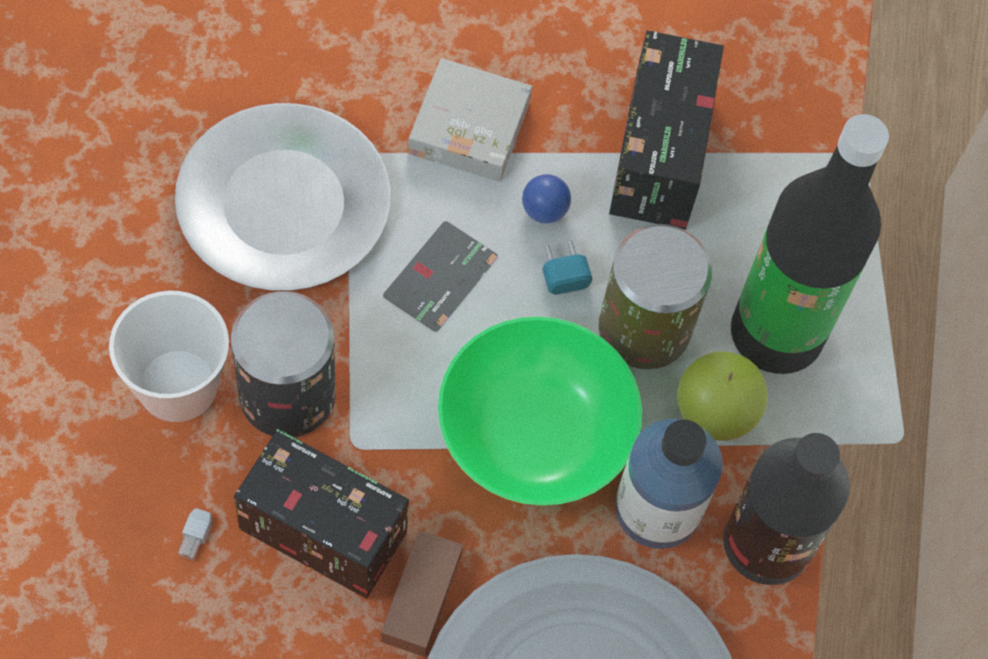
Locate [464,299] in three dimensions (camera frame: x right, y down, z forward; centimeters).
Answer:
(-2.4, -2.4, 155.1)

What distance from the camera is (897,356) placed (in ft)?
7.950

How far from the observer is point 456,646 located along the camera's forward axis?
141.5 centimetres

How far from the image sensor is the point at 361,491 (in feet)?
4.591

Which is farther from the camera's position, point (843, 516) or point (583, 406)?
point (843, 516)

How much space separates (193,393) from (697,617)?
1.323 feet

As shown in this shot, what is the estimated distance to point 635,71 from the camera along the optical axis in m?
1.654

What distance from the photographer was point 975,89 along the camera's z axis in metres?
2.601

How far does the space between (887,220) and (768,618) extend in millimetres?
1151

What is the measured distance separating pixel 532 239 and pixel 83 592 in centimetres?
44.9

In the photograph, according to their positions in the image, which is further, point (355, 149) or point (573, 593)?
point (355, 149)

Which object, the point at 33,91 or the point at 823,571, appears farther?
the point at 823,571

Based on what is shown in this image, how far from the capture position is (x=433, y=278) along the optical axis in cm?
155.6

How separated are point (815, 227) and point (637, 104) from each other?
0.248 metres

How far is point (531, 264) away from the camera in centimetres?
156.8

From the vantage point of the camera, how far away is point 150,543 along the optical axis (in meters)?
1.448

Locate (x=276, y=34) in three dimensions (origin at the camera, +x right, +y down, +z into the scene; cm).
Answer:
(-18.3, -24.9, 164.8)
